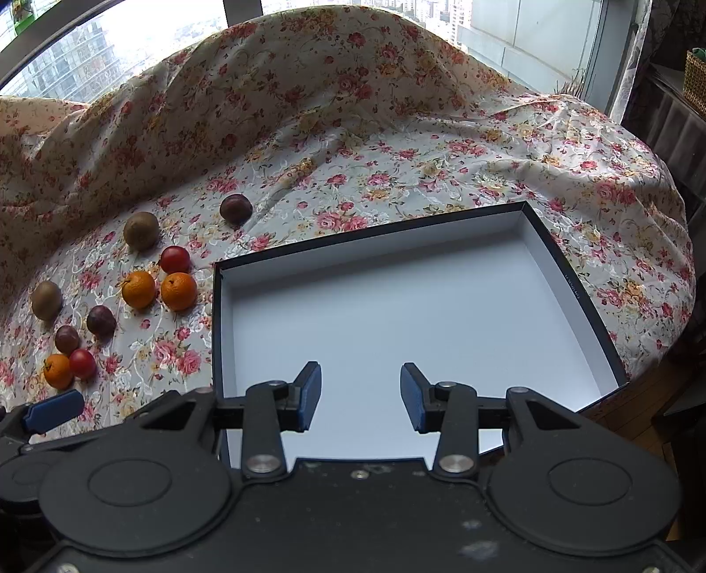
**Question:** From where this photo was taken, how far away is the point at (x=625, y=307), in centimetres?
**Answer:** 28.3 cm

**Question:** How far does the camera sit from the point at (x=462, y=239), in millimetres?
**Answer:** 337 mm

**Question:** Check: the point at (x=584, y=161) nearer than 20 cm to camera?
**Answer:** nope

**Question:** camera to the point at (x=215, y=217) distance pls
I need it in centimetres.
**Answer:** 38.9 cm

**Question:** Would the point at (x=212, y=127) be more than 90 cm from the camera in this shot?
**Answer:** nope

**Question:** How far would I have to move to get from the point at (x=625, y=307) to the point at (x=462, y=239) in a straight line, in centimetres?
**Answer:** 21.1 cm

